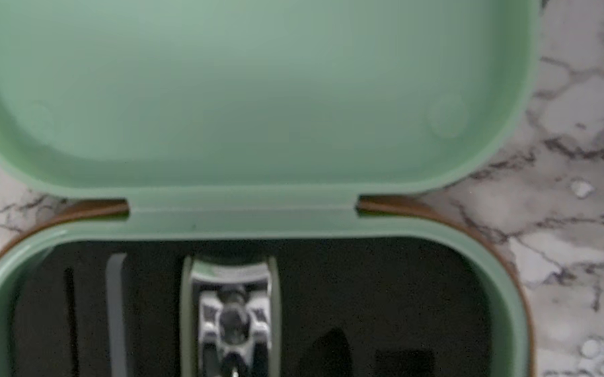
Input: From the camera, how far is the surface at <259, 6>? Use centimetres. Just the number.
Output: 8.6
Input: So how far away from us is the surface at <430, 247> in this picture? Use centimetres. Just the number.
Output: 9.8
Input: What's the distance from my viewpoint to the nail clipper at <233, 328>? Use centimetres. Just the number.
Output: 8.9
